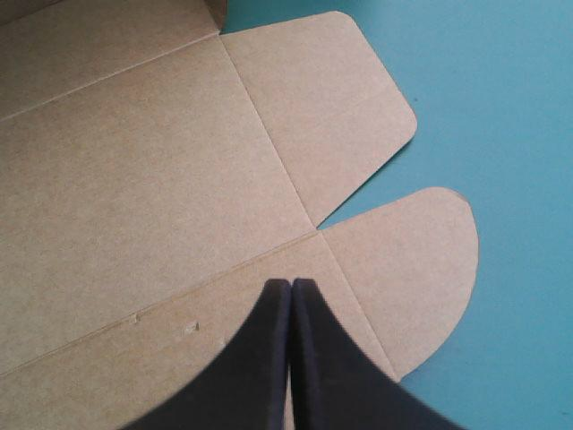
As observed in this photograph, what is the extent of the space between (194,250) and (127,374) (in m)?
0.082

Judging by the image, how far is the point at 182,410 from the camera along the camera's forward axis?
63 millimetres

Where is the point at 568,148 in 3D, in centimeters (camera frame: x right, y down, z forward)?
(18.8, -3.1, 29.8)

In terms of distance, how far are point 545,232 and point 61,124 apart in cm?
34.2

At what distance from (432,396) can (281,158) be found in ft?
0.571

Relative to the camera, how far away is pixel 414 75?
330 mm

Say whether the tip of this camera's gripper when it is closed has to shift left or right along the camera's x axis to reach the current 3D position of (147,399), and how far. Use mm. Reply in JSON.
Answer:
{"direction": "left", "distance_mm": 81}

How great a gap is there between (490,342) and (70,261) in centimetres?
26.4

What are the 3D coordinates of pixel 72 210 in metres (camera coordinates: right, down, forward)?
(-0.146, 0.011, 0.305)

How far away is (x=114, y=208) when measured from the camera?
30.3 cm

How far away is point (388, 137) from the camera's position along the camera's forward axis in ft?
1.023

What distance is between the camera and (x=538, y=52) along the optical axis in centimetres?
32.8

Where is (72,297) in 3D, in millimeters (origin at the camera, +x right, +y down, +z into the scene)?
(-135, 66, 282)

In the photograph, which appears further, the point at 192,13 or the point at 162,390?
the point at 192,13

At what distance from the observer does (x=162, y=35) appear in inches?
14.06

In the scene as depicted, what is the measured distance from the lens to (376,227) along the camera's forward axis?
11.32 inches

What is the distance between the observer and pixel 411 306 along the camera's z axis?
268mm

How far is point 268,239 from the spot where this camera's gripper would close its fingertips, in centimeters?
16.6

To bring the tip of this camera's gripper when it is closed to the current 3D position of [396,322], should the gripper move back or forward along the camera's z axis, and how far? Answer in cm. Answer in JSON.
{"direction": "forward", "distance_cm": 14.3}

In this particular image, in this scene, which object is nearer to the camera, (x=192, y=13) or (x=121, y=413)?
(x=121, y=413)

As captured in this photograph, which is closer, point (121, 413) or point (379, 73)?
point (121, 413)

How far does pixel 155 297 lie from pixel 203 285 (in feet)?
0.102

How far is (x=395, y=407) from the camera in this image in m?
0.065

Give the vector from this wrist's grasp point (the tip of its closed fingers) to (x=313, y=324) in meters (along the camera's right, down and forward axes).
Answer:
(0.005, -0.005, -0.030)

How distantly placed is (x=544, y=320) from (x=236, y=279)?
184 mm
